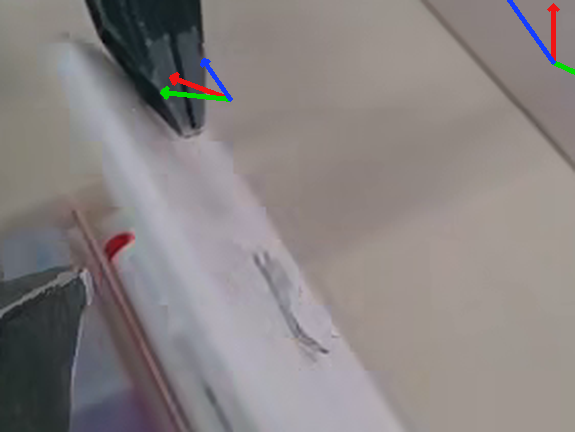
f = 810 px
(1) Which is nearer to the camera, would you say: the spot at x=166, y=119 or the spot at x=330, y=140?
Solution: the spot at x=166, y=119
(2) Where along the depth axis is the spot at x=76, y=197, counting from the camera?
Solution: 303 millimeters
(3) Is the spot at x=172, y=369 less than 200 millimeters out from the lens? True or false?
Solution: false
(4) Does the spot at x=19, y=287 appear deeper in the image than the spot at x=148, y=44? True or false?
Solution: false
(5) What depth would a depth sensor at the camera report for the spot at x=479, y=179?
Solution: 327 millimeters
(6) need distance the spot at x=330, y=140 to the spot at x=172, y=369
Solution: 123 millimeters
